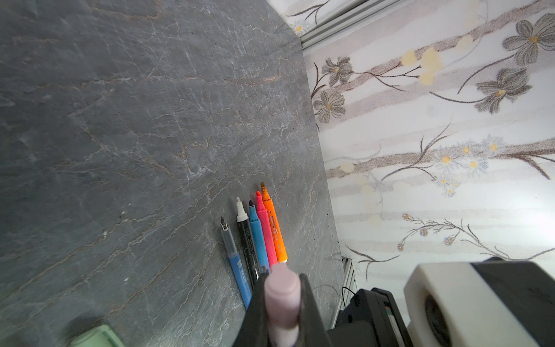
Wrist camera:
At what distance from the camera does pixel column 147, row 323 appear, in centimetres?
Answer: Roughly 14.0 centimetres.
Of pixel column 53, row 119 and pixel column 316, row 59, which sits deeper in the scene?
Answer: Pixel column 316, row 59.
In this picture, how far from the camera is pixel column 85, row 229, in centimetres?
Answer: Roughly 12.0 centimetres.
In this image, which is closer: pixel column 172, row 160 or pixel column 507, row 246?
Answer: Pixel column 172, row 160.
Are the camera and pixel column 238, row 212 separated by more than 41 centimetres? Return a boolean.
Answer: False
